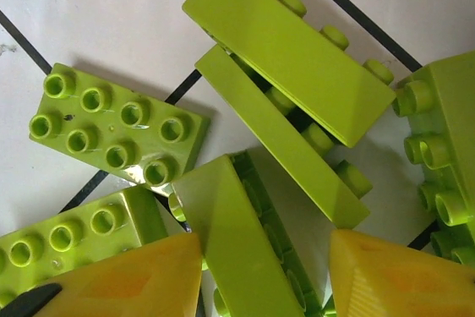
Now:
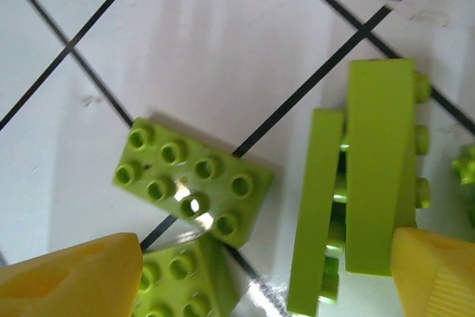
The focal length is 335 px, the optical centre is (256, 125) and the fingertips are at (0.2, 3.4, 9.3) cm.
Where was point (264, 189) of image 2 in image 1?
[197, 134]
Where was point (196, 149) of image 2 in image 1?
[122, 93]
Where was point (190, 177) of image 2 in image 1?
[117, 125]
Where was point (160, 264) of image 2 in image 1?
[82, 218]
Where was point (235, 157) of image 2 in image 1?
[168, 103]
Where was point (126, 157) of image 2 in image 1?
[43, 107]
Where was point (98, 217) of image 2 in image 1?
[16, 180]
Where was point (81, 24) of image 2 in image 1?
out of view
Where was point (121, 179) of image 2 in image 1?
[36, 131]
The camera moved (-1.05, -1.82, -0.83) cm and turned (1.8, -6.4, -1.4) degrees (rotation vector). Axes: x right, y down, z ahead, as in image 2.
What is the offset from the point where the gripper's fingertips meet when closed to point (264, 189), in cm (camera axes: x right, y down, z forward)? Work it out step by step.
In image 1: (197, 134)
Lens distortion: small
With the camera's turn undone = (197, 134) rotated by (-1.8, 6.4, 1.4) degrees = (235, 143)
Disparity in y = 143 - 189 = -46 px
Pixels from centre = 143 - 125 = 18 px
Depth = (focal length · move down - pixels from centre · move ahead) / disparity = (335 · (-1.82) - 18 · (-0.83)) / (-46) = (-609.7 - (-14.94)) / (-46) = -594.76 / (-46) = 12.9 cm
Right of the camera = (x - centre x) · depth / focal length = (264 - 256) · 12.9 / 335 = 0.3 cm
Down from the camera = (y - centre y) · depth / focal length = (189 - 125) · 12.9 / 335 = 2.5 cm
Offset = (right, down, depth) - fingertips = (0.3, 2.5, 12.9) - (0.2, 3.4, 9.3) = (0.1, -0.9, 3.6) cm
Would closing now pinch that exact spot? no
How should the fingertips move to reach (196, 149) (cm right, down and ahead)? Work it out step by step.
In image 1: (122, 93)
Lens distortion: small
With the camera's turn undone = (122, 93) rotated by (-1.8, 6.4, 1.4) degrees = (165, 102)
Disparity in y = 102 - 149 = -47 px
Pixels from centre = 102 - 125 = -23 px
Depth = (focal length · move down - pixels from centre · move ahead) / disparity = (335 · (-1.82) - (-23) · (-0.83)) / (-47) = (-609.7 - 19.09) / (-47) = -628.79 / (-47) = 13.4 cm
Right of the camera = (x - centre x) · depth / focal length = (196 - 256) · 13.4 / 335 = -2.4 cm
Down from the camera = (y - centre y) · depth / focal length = (149 - 125) · 13.4 / 335 = 1.0 cm
Offset = (right, down, depth) - fingertips = (-2.4, 1.0, 13.4) - (0.2, 3.4, 9.3) = (-2.6, -2.4, 4.1) cm
Would closing now pinch that exact spot? no
